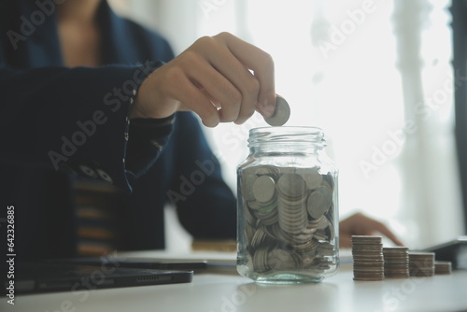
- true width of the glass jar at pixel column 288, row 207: 7 cm
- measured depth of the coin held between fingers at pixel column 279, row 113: 68 cm
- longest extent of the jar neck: 6 cm
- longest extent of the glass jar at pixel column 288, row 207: 12 cm
